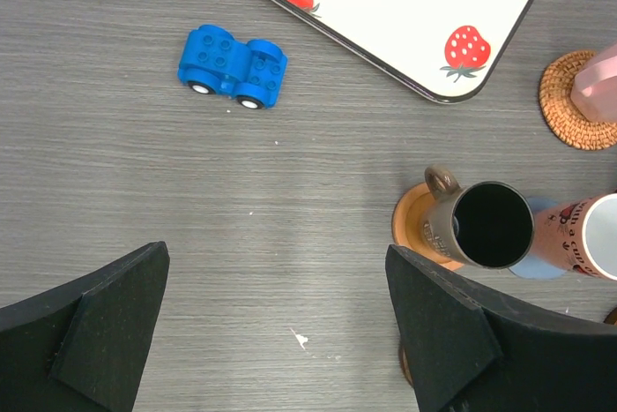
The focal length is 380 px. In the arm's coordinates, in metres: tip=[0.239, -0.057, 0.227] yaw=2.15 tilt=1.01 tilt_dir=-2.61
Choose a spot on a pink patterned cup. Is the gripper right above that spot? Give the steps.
Pink patterned cup: at (575, 237)
Going straight down, the gripper lands at: (260, 253)
Gap right in the image: about 0.244 m
Gap up in the image: about 0.011 m
Image right, in the arm's axes = (cos(yaw), sin(yaw)) = (cos(2.15), sin(2.15)) = (-0.547, 0.837)
Image up, in the arm's axes = (-sin(yaw), cos(yaw)) = (-0.837, -0.547)
Move = gap right * image right + gap up * image up = 0.244 * (-0.547, 0.837) + 0.011 * (-0.837, -0.547) = (-0.143, 0.198) m
Target = tip + move = (0.239, -0.057) + (-0.143, 0.198) = (0.096, 0.141) m
Length of the move = sqrt((-0.143)^2 + 0.198^2) = 0.244 m
Lined up (within 0.02 m)? 0.244 >= 0.02, so no
